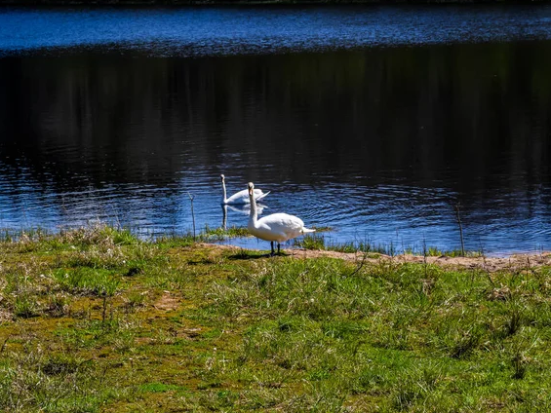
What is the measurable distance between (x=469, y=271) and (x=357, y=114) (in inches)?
1208

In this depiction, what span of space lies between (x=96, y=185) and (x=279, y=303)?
65.0 feet

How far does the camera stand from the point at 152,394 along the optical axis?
10019 millimetres

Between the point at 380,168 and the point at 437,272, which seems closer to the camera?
the point at 437,272

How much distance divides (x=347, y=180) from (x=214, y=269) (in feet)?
50.1

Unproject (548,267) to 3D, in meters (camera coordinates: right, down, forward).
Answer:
(4.47, 1.00, 15.22)

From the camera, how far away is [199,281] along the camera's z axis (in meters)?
14.6

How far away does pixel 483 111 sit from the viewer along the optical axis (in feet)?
146

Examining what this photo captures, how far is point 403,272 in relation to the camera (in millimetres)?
14347

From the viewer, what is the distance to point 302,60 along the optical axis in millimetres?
67354

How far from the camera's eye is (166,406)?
9683 mm

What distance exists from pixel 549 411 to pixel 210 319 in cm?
495

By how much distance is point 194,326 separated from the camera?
12409 millimetres

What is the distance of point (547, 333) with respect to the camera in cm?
1170

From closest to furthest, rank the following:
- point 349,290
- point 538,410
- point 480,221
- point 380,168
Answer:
point 538,410, point 349,290, point 480,221, point 380,168

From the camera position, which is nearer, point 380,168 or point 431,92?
point 380,168

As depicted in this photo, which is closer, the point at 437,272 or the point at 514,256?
the point at 437,272

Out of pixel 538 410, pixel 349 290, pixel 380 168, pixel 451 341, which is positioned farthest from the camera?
pixel 380 168

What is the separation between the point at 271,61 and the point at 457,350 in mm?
58140

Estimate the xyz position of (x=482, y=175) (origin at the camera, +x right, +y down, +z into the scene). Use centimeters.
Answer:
(688, -102, 3092)

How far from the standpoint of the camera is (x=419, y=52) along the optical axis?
69044 mm

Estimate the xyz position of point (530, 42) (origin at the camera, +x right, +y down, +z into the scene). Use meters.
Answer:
(19.43, -12.54, 70.92)

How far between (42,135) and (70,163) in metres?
8.30
